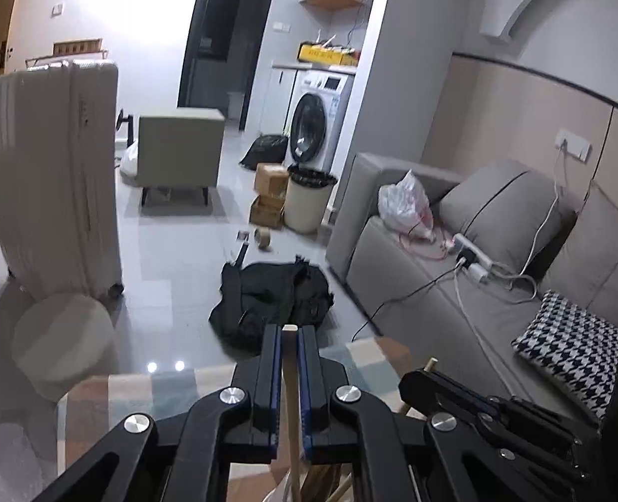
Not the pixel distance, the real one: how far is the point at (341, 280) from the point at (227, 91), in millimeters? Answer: 2689 millimeters
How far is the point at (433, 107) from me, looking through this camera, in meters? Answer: 1.518 meters
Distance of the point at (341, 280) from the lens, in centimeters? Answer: 119.9 centimeters
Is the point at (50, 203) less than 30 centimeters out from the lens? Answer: No
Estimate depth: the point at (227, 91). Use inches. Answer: 114.1 inches
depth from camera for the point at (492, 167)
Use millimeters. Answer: 1022 millimeters
